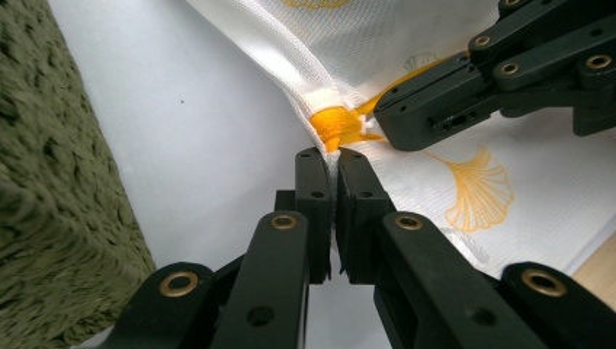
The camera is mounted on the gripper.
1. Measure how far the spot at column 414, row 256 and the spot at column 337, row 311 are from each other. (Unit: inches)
They're about 2.9 in apart.
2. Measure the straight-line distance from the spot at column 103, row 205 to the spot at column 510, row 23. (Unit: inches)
I get 6.0 in.
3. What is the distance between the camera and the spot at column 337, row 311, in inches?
The camera is 4.9 in from the spot at column 337, row 311.
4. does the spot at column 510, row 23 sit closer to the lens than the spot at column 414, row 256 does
Nope
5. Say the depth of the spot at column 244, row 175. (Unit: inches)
It's roughly 5.7 in from the lens.
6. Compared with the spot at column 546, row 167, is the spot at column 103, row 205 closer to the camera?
Yep
